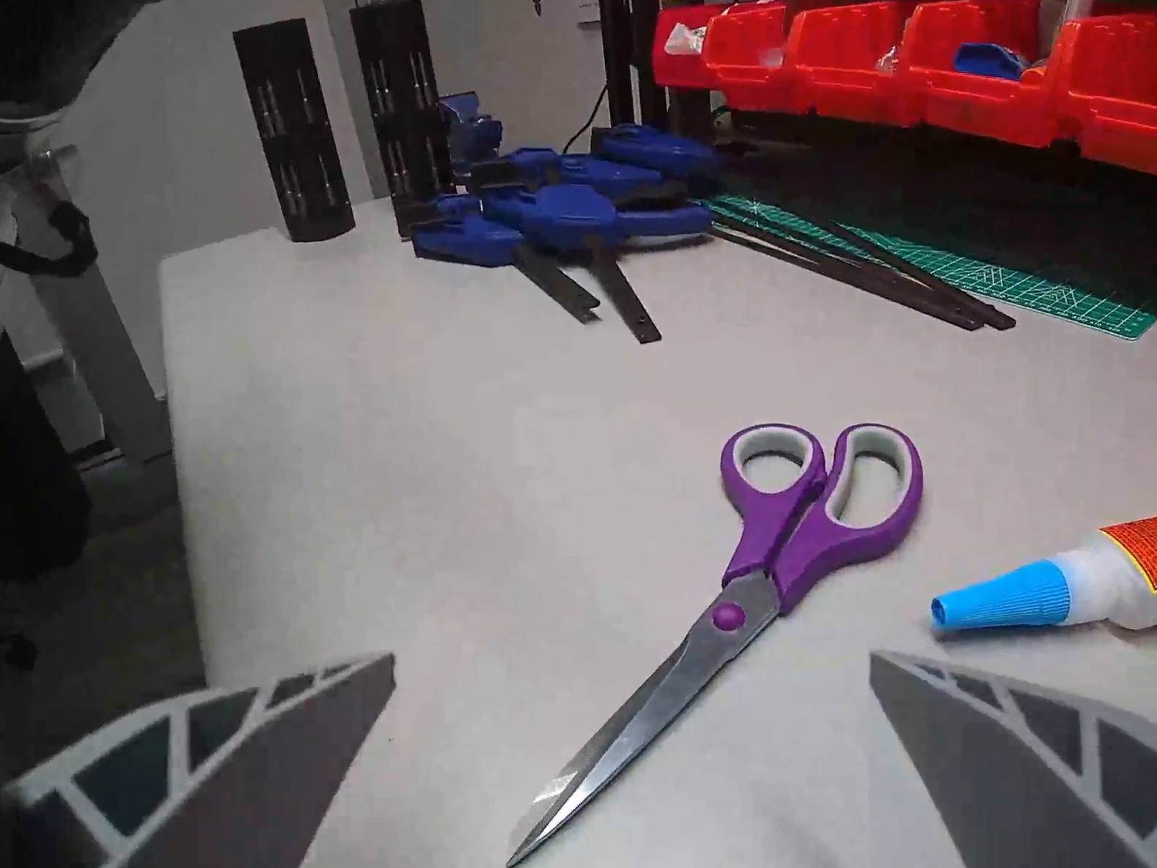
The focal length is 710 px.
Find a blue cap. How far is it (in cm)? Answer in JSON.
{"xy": [1031, 593], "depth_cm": 19.6}
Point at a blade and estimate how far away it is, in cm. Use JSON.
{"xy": [706, 649], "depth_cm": 20.8}
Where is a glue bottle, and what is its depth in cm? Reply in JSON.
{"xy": [1143, 574], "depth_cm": 19.1}
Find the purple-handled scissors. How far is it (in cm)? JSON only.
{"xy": [797, 538], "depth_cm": 23.4}
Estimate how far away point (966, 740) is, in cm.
8.5
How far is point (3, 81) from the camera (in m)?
0.182
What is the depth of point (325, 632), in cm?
23.6
